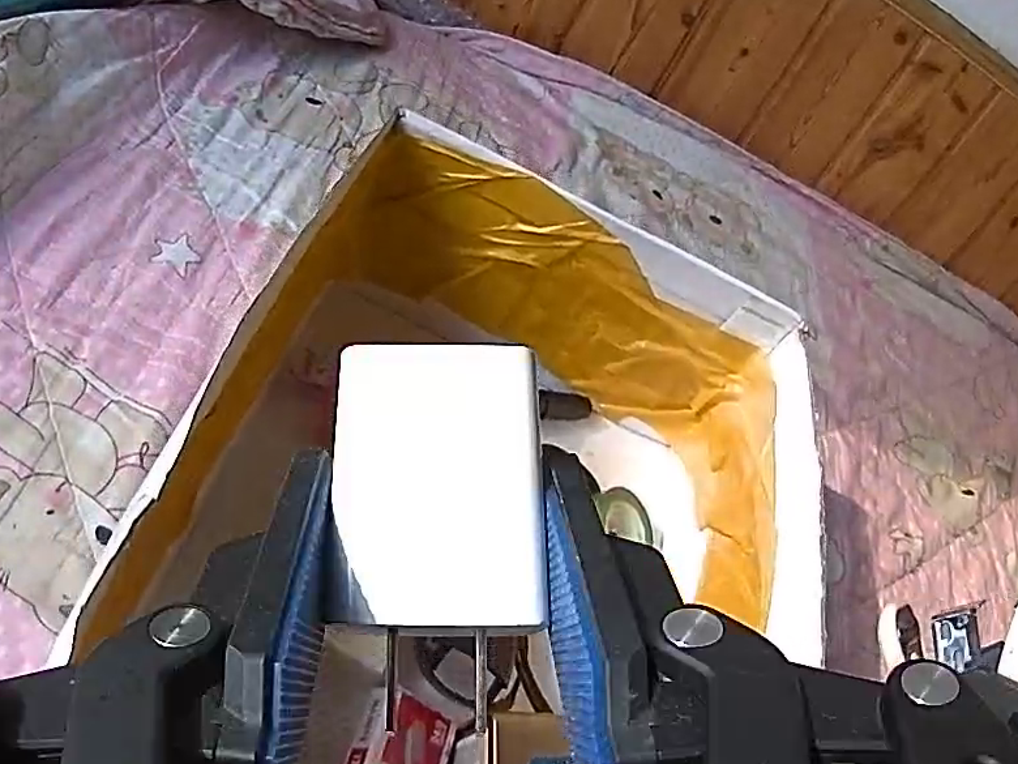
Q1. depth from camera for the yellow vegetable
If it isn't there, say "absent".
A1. absent

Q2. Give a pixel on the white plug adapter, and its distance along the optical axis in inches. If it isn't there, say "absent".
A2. column 435, row 490, 4.3 inches

